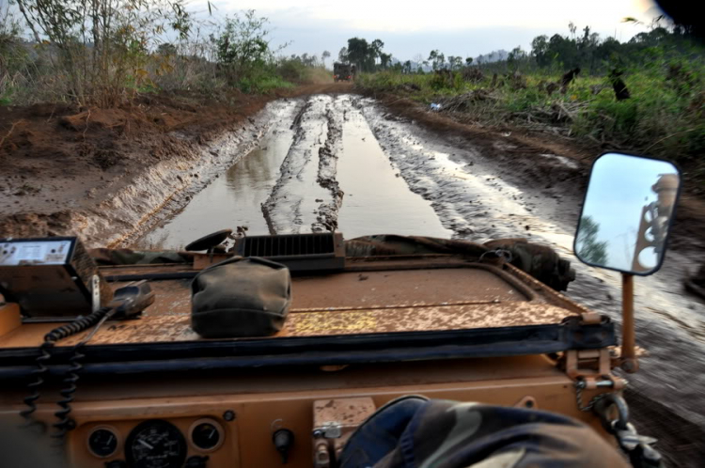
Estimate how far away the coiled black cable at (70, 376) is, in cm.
162.1
